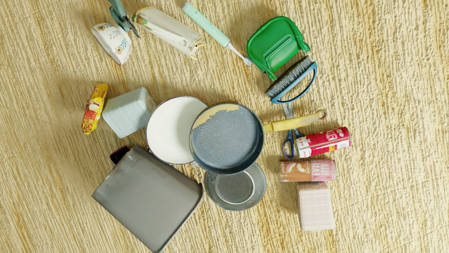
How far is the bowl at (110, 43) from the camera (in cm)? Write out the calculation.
Edges: (98, 24), (126, 61)
Physical size across the view ≈ 12.0 cm
Size in pixels = √((126 − 98)² + (61 − 24)²) = 46 px
Focal length ≈ 320 px
Depth = focal length × physical size ÷ size in pixels = 320 × 12.0 ÷ 46 = 83.5 cm
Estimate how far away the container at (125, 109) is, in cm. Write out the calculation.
Edges: (106, 123), (153, 99)
Physical size across the view ≈ 13.9 cm
Size in pixels = √((153 − 106)² + (123 − 99)²) = 53 px
Depth = focal length × physical size ÷ size in pixels = 320 × 13.9 ÷ 53 = 83.9 cm
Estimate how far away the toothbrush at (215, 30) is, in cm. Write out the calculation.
Edges: (183, 4), (250, 65)
Physical size across the view ≈ 22.7 cm
Size in pixels = √((250 − 183)² + (65 − 4)²) = 91 px
Depth = focal length × physical size ÷ size in pixels = 320 × 22.7 ÷ 91 = 79.8 cm
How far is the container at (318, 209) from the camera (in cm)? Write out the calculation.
Edges: (315, 181), (315, 230)
Physical size across the view ≈ 13.0 cm
Size in pixels = 230 − 181 = 49 px
Depth = focal length × physical size ÷ size in pixels = 320 × 13.0 ÷ 49 = 84.9 cm
